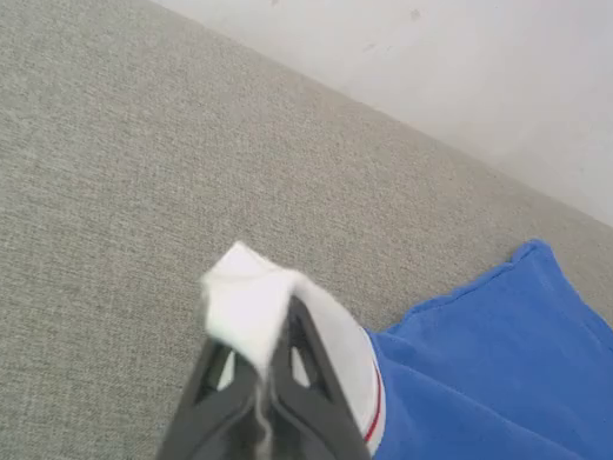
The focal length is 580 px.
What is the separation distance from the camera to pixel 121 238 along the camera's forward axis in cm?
25.0

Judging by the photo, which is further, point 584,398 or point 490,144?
point 490,144

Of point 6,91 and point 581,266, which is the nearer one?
point 6,91

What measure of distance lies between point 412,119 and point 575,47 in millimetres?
180

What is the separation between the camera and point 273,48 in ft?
1.937

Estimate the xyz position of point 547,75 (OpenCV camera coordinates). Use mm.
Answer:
(257, -165, 631)

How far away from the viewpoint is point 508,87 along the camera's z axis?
641 millimetres

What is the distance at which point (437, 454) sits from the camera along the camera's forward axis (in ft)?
0.874

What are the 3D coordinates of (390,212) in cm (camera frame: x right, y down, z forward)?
(5.4, -1.2, 38.2)

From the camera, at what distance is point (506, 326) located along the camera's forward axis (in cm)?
36.2

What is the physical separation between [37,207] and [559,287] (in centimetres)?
35.3

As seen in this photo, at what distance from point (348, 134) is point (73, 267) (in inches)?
9.86

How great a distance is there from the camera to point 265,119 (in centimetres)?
37.5

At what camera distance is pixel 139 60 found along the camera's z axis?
342 millimetres

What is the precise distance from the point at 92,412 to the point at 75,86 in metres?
0.173

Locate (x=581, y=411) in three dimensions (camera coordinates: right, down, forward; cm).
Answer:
(16.4, 10.8, 35.3)

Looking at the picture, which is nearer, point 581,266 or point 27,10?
point 27,10

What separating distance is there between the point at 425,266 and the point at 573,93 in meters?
0.406

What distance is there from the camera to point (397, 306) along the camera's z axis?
1.054 ft

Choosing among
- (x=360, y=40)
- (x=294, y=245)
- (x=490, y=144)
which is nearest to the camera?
(x=294, y=245)

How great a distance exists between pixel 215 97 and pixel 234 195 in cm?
8.9

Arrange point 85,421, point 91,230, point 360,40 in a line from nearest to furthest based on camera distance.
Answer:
point 85,421 → point 91,230 → point 360,40

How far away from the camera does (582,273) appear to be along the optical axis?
49.5cm
